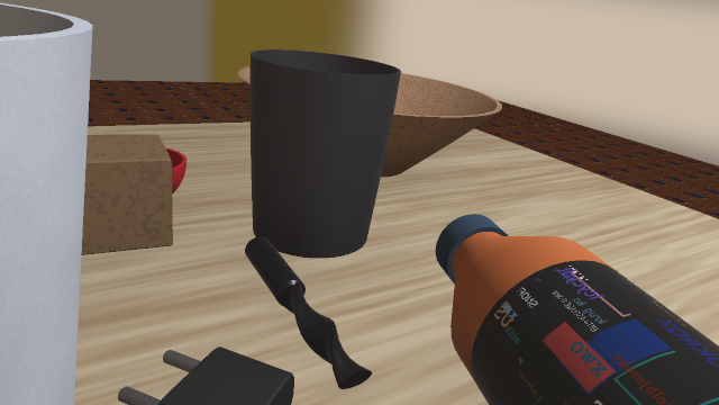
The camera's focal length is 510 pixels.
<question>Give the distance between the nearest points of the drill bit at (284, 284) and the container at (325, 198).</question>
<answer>0.8cm</answer>
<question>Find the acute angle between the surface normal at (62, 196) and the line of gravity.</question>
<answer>84°</answer>
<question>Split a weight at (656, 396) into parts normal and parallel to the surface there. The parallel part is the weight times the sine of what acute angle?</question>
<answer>35°</answer>
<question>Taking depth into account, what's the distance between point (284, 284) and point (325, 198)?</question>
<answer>5.1cm</answer>
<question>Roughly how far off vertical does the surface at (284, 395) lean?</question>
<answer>0°</answer>
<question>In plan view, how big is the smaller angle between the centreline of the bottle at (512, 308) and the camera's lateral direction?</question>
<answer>76°</answer>
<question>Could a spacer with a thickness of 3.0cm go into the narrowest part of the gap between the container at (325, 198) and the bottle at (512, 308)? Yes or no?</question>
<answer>yes</answer>
